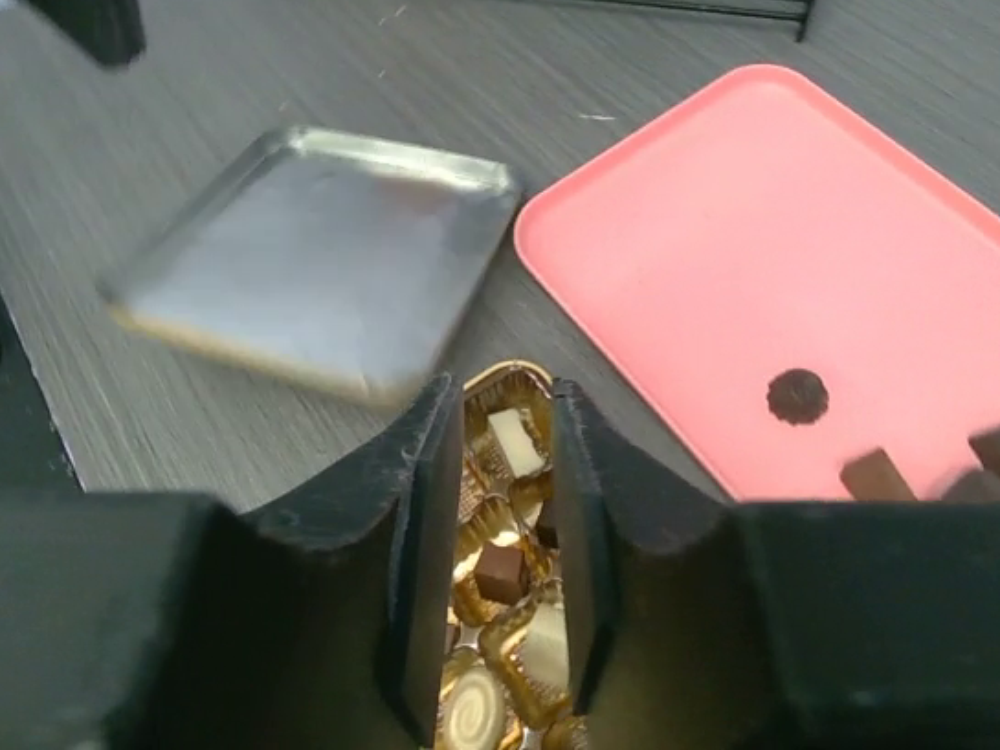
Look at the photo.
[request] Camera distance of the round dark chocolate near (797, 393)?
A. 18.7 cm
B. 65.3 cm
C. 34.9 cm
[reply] C
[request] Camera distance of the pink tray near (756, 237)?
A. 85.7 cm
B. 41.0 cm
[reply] B
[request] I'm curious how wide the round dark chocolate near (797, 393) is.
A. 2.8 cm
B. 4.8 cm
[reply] A
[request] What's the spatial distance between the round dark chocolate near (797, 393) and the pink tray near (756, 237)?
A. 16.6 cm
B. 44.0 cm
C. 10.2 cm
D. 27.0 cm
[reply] C
